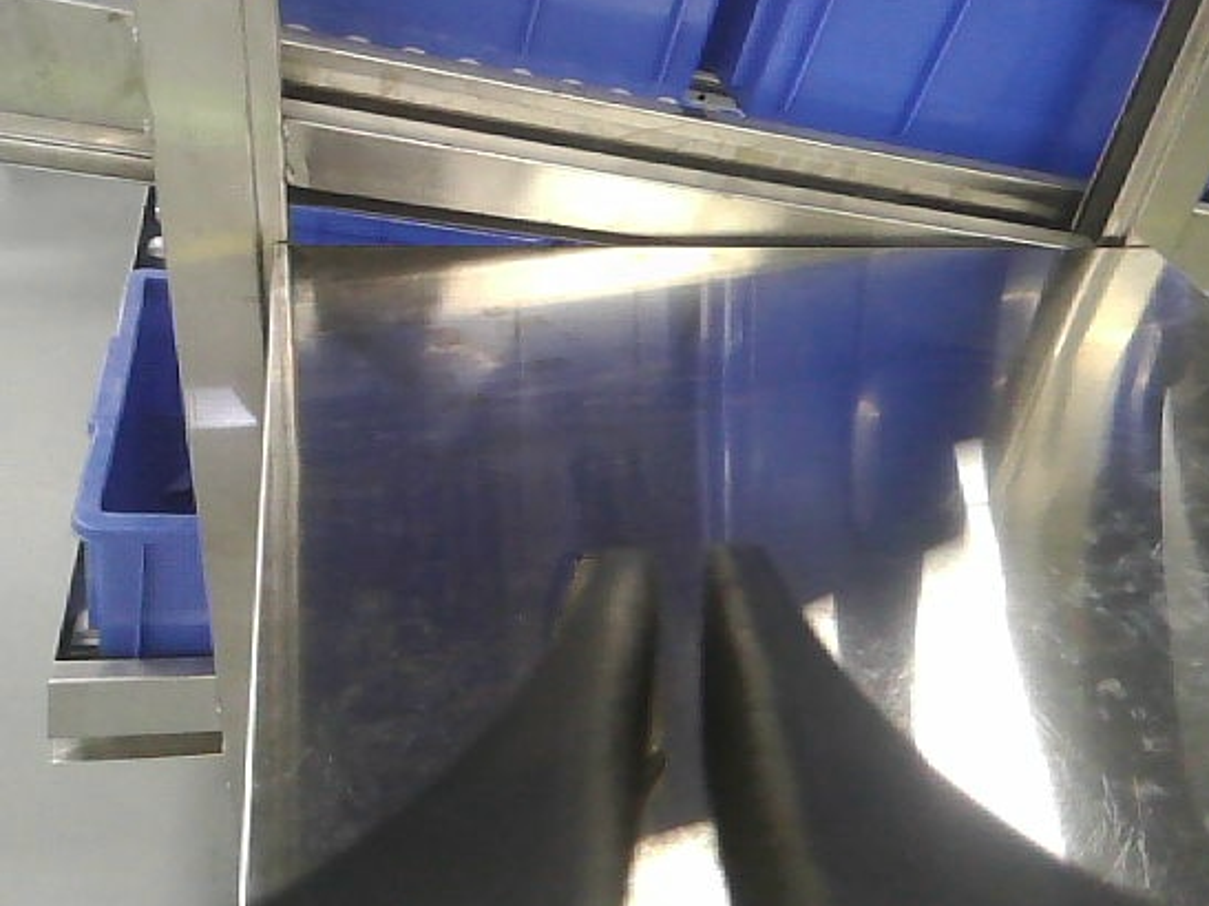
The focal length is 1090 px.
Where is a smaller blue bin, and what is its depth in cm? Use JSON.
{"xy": [135, 515], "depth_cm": 80.8}
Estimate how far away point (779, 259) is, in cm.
70.0
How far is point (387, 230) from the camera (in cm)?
65.7
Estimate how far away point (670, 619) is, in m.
0.434
